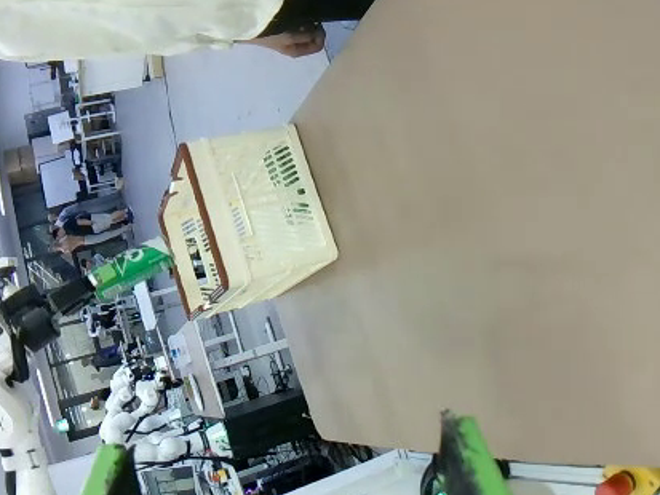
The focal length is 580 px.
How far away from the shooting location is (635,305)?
0.468 metres

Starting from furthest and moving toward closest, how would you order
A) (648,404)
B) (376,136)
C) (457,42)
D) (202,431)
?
(202,431)
(376,136)
(457,42)
(648,404)

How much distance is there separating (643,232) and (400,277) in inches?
15.97

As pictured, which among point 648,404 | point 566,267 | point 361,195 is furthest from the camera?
point 361,195

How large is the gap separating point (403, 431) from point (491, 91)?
56.8cm

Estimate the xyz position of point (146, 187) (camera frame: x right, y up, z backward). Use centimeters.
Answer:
(-178.8, 60.1, -545.8)

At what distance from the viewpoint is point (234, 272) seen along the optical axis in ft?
2.875

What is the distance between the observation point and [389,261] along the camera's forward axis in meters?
0.830

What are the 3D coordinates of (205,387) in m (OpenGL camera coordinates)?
(-0.709, -0.795, -3.184)

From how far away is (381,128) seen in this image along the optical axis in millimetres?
764

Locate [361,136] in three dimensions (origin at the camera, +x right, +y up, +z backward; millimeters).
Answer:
(46, 157, -811)

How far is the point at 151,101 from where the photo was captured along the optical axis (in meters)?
5.164

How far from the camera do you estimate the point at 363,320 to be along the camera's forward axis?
0.936 m

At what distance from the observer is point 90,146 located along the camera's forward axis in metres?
5.395

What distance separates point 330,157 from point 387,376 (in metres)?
0.360

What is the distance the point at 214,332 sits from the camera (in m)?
4.548

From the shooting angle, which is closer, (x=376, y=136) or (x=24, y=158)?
(x=376, y=136)

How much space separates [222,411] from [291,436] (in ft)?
1.473

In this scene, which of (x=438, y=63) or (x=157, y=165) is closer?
(x=438, y=63)

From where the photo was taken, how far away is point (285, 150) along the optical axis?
0.974 metres

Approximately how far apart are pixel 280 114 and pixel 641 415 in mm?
2712

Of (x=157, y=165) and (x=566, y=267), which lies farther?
(x=157, y=165)

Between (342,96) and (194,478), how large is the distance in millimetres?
3525
